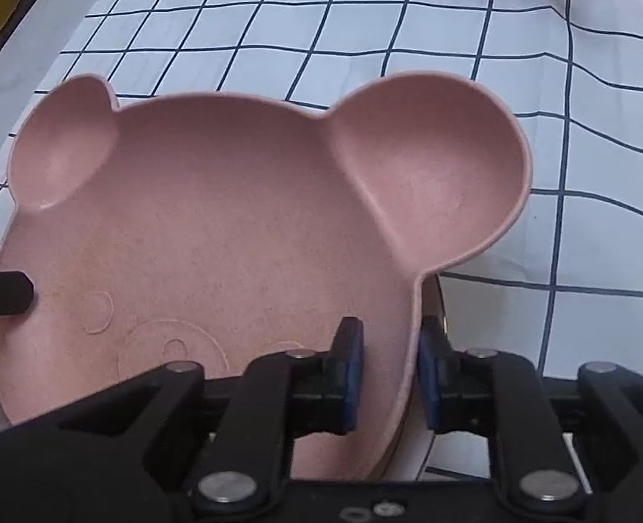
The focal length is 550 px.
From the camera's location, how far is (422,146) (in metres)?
0.162

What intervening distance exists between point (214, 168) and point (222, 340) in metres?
0.062

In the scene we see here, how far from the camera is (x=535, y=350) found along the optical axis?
0.187m

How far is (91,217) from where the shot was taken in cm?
21.1

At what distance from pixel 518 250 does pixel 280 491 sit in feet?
0.547

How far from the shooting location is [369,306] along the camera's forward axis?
6.32 inches

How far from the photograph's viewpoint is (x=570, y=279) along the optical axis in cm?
19.1

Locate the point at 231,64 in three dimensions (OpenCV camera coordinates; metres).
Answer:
(-0.054, -0.111, 0.296)

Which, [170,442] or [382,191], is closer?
[170,442]

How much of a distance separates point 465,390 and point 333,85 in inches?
8.23

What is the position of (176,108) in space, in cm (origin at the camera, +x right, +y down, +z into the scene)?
(-5.6, -5.6, 19.7)

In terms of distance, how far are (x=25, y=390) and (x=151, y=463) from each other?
5.78 inches

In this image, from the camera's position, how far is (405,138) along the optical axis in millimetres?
164

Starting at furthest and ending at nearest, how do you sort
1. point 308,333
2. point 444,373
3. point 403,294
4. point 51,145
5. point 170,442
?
point 51,145, point 308,333, point 403,294, point 444,373, point 170,442

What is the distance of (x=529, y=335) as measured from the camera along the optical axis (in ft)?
0.623

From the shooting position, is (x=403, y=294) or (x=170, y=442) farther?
(x=403, y=294)

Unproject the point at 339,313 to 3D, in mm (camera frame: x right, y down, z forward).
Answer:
(5, 16, 170)

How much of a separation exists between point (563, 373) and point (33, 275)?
0.209 meters

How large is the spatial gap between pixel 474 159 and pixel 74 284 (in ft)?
0.525

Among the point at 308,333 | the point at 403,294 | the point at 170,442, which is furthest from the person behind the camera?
the point at 308,333

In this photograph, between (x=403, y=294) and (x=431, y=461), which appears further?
(x=431, y=461)

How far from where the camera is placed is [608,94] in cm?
22.2

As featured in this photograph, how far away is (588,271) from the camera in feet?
0.620
